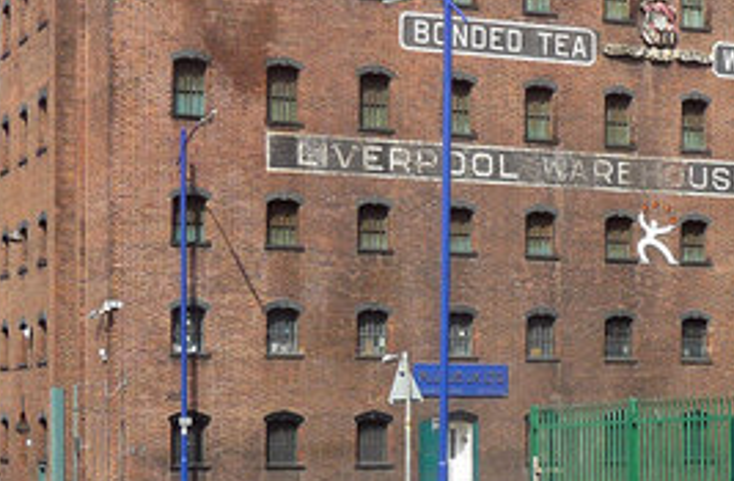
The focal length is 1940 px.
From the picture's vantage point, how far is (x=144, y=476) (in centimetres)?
5074

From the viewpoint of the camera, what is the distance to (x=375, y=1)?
2140 inches

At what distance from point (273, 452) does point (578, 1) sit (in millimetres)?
16101

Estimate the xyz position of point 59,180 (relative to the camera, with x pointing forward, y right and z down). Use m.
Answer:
(56.17, -8.77, -1.74)

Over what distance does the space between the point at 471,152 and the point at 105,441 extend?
13058mm

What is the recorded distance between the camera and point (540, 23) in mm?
56433

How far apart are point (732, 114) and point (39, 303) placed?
21695 mm

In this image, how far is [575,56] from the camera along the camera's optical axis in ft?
187

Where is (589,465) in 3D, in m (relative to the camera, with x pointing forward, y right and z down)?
(26.07, 2.99, 3.03)

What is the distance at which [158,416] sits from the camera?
50.9 metres

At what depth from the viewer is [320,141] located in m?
53.6

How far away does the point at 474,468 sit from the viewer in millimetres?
54818

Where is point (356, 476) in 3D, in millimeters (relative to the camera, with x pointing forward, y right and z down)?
(53430, -286, 6453)

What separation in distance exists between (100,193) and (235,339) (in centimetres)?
525

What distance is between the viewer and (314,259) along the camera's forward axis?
5333 cm

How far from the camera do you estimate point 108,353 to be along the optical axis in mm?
51612

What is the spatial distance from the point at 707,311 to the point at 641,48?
27.2 ft

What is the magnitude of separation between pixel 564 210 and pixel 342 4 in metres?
9.07
